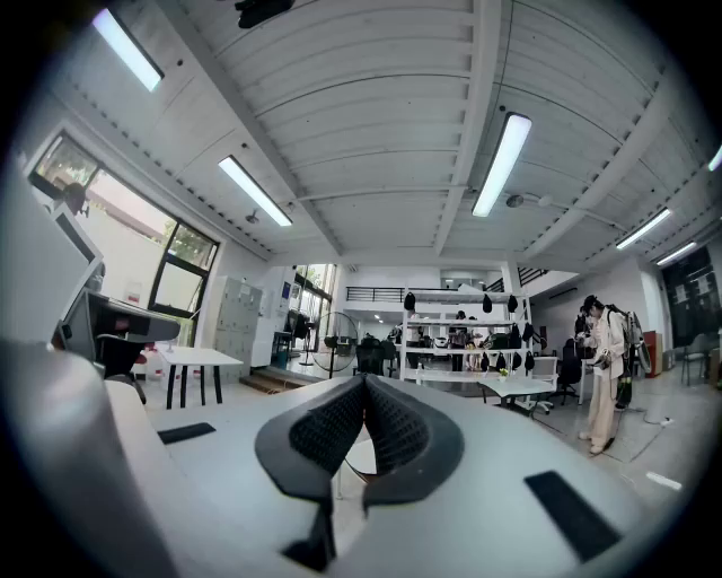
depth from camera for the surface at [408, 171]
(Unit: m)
1.77 m
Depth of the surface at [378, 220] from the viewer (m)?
2.74 m
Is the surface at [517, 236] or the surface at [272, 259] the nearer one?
the surface at [517, 236]
